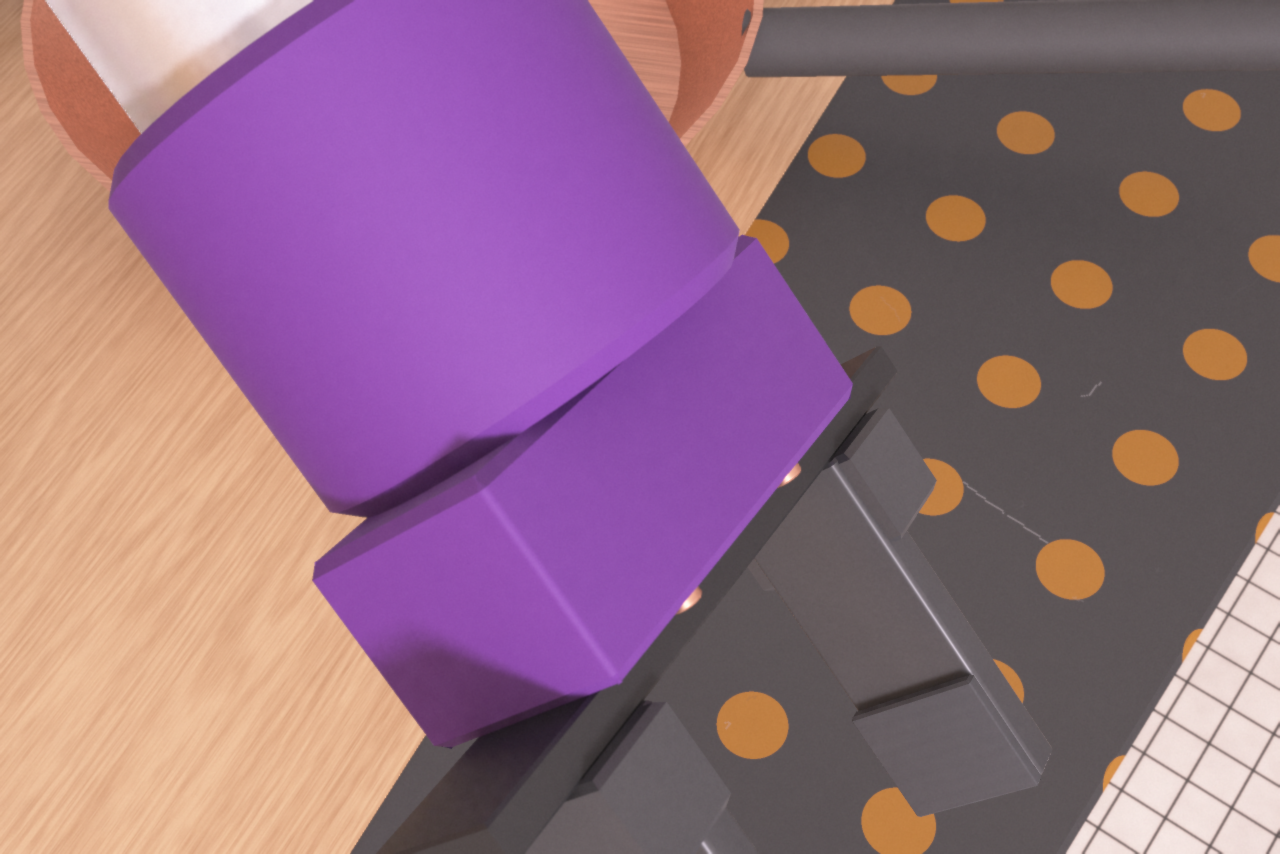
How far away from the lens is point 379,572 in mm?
205

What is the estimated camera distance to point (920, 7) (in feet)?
1.685

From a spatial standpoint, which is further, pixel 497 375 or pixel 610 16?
pixel 610 16

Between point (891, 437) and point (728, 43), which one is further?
point (728, 43)

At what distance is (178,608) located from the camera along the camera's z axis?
0.465 meters

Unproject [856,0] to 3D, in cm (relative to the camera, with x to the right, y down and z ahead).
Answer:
(7.7, -15.3, 59.2)

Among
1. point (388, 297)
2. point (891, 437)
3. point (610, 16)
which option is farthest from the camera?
point (610, 16)

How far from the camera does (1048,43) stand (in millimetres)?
501

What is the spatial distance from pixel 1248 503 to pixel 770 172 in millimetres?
184

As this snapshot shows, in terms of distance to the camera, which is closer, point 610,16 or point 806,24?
point 806,24

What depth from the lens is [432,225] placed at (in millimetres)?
193

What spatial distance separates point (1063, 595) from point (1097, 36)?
16.9cm

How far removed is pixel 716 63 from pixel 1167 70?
0.140m

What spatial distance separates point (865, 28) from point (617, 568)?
35.1 centimetres

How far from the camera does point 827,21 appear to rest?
1.699 feet

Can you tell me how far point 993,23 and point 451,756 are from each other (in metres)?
0.271

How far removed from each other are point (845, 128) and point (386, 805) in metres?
0.273

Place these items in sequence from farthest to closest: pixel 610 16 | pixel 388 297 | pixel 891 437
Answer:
pixel 610 16 → pixel 891 437 → pixel 388 297

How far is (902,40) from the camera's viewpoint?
512 mm

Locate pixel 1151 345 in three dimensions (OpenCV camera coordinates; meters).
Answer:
(0.158, -0.025, 0.510)

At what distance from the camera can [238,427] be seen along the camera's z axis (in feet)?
1.630

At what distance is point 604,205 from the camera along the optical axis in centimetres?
20.1

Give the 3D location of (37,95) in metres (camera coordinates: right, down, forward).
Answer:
(-0.186, -0.102, 0.510)
